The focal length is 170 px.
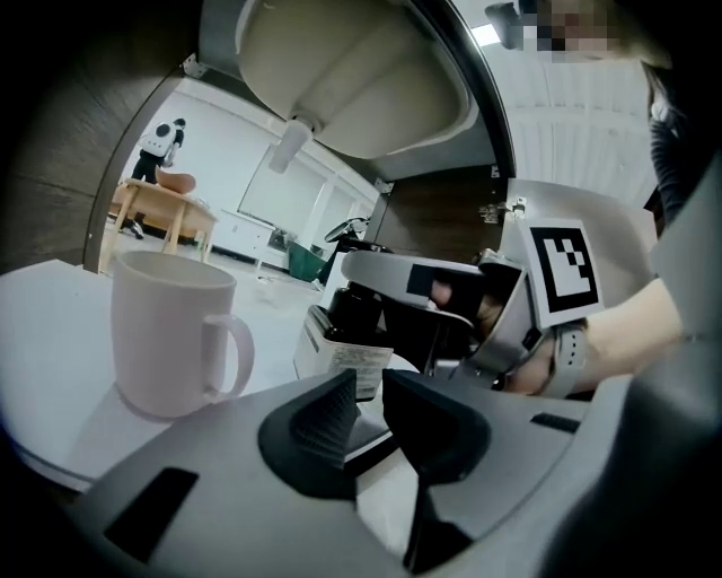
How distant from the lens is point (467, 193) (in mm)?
377

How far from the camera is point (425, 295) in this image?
0.097 m

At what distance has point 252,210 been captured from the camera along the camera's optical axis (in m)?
2.969

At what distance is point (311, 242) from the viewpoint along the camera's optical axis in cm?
403.4

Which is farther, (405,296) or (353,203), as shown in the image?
(353,203)

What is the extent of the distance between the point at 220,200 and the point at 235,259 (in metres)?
1.215

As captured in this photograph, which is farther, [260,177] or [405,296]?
[260,177]

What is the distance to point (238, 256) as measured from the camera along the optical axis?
2.716 meters

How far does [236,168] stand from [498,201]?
4090mm

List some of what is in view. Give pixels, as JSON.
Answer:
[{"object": "cream mug", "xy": [169, 334]}, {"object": "pale label", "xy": [359, 364]}]

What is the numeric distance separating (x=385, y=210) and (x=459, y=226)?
0.935ft

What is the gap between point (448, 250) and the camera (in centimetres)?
39.3

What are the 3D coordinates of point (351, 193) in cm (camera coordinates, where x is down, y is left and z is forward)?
(-255.2, 31.6, 425.5)

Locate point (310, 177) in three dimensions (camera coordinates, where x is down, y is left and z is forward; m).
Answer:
(-2.617, 1.238, 3.545)

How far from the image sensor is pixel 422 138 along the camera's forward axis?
0.290 metres

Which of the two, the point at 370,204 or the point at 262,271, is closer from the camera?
the point at 262,271

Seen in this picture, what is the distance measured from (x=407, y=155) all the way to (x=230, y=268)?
7.318ft

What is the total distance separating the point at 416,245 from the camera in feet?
1.515
